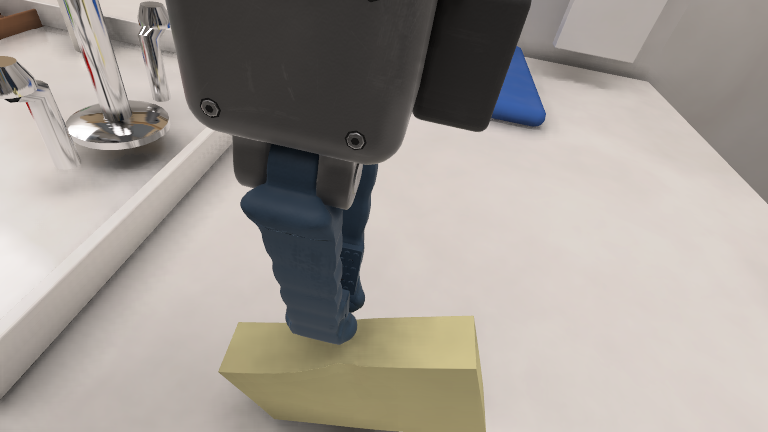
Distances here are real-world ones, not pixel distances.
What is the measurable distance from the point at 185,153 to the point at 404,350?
337 millimetres

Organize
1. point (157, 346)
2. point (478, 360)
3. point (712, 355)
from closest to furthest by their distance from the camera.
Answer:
point (478, 360)
point (157, 346)
point (712, 355)

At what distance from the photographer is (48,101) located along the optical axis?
1.120ft

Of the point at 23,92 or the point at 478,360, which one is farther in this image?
the point at 23,92

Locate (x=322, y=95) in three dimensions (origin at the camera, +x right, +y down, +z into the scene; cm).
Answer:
(-1.1, -2.2, 7.2)

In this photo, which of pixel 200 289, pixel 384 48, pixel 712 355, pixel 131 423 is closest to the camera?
pixel 384 48

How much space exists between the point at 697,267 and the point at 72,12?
2.328 ft

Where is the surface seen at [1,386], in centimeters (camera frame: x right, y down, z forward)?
(-24.7, 11.0, 25.3)

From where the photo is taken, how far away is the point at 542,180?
0.561 metres

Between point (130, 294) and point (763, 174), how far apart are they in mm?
1535

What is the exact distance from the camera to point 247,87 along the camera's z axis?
74mm

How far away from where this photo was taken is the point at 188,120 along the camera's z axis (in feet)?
1.770

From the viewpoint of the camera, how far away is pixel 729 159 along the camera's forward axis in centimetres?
111.0

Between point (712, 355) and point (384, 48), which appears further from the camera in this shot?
point (712, 355)

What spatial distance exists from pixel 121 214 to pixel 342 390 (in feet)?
0.843

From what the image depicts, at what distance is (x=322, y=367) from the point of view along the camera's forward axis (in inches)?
8.01

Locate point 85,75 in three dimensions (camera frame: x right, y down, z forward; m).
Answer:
(-0.450, -0.212, 0.592)

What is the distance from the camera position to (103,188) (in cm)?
41.6

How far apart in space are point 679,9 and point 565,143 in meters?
0.571

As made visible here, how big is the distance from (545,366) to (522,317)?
4.9 centimetres

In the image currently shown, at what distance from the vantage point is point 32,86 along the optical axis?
0.318 m

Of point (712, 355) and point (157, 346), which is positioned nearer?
point (157, 346)

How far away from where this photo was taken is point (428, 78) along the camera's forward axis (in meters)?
0.101
